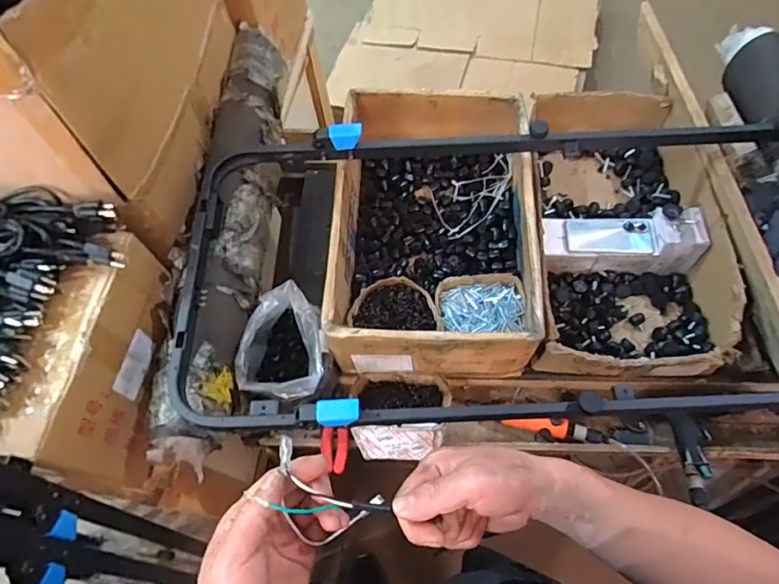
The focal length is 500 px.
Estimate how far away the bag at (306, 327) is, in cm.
84.6
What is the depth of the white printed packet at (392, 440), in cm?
81.9
